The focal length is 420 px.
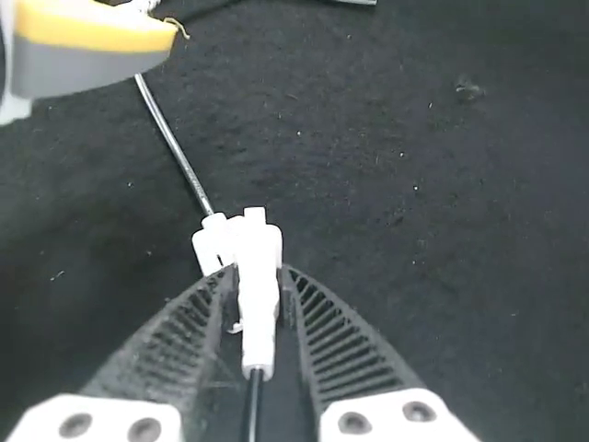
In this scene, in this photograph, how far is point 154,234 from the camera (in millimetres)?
207

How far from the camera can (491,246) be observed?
0.228 m

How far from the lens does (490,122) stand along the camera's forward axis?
0.256m

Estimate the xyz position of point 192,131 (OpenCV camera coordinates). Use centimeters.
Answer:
(-5.2, -4.6, 22.7)

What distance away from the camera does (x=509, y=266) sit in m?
0.225

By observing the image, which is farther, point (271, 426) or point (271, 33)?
point (271, 33)

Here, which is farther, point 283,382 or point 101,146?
point 101,146

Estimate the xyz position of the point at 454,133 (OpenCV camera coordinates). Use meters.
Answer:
(0.098, -0.049, 0.250)

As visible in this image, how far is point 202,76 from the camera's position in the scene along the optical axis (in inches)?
9.42

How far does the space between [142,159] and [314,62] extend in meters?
0.117

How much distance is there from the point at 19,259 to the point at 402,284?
0.608 ft

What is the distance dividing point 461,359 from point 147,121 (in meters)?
0.202

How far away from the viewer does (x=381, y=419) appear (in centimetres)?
7.3

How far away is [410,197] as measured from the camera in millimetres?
231

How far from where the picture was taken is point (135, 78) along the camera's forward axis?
9.11 inches

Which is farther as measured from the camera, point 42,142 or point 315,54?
point 315,54

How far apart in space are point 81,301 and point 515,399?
0.691ft
